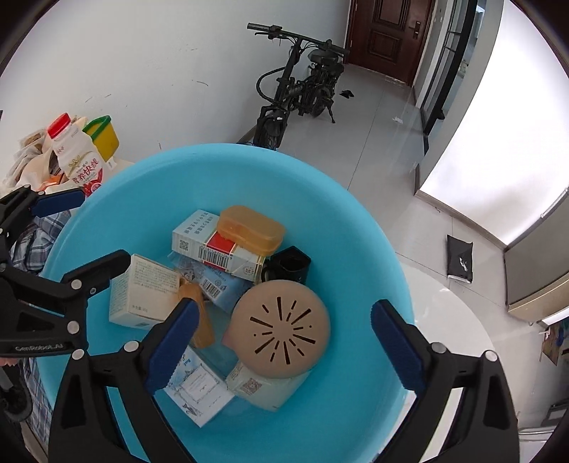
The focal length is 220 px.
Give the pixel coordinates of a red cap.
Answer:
(59,126)

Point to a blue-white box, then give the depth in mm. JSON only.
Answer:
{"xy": [210, 246], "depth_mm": 179}

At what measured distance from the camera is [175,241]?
0.18 m

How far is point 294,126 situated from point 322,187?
1.66 metres

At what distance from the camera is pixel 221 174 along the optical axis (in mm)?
194

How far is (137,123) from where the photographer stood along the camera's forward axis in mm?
626

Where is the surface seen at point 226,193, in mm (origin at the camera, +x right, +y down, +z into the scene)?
(-56, -45, 207)

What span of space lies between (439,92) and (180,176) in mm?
2303

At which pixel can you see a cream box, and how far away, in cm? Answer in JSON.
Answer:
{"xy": [142, 296], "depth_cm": 15.6}

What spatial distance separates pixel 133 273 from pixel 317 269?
166mm

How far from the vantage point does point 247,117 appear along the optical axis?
4.431ft

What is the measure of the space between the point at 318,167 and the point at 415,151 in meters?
0.98

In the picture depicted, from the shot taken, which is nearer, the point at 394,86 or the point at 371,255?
the point at 371,255

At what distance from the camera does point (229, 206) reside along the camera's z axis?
215mm

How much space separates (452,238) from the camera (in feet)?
3.48

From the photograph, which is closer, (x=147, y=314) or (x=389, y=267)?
(x=389, y=267)

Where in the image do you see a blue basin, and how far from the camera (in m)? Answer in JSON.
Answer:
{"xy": [356, 221], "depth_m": 0.150}

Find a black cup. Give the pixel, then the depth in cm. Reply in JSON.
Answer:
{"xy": [290, 265], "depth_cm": 19.9}

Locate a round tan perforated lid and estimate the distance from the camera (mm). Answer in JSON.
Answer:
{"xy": [281, 328], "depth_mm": 159}

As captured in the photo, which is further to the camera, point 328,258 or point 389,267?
point 328,258

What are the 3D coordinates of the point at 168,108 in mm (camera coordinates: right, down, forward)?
(-501, -568, 728)

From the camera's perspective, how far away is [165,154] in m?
0.18

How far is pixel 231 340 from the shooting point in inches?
5.99
